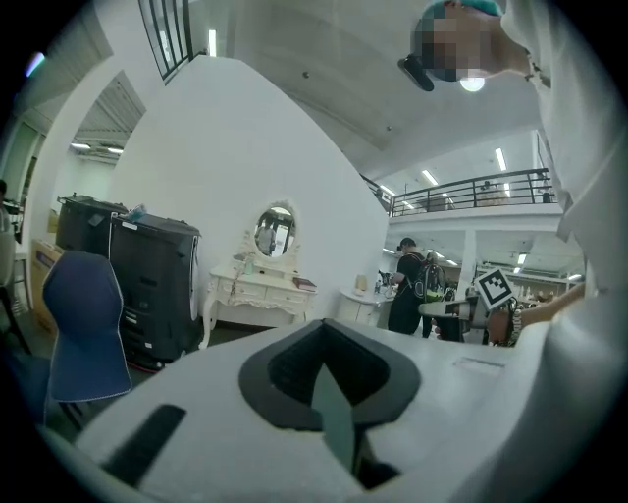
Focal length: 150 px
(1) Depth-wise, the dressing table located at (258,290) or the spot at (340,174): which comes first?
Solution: Out of the dressing table located at (258,290) and the spot at (340,174), closest to the camera is the dressing table located at (258,290).
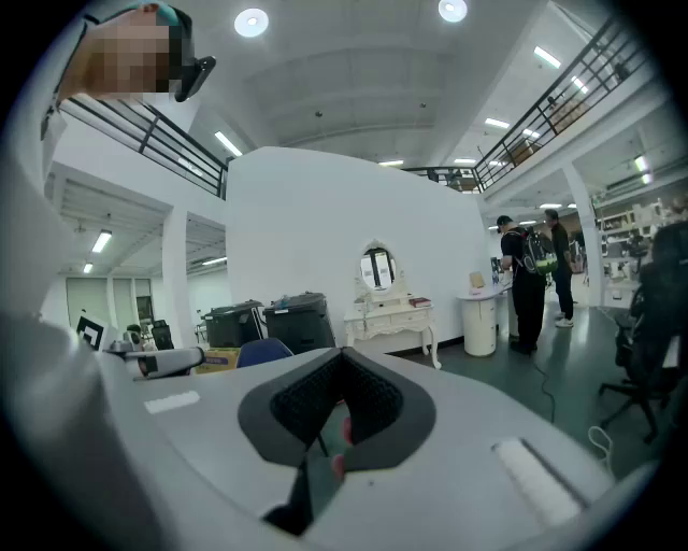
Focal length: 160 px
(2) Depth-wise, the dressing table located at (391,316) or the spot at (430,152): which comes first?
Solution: Out of the dressing table located at (391,316) and the spot at (430,152), closest to the camera is the dressing table located at (391,316).
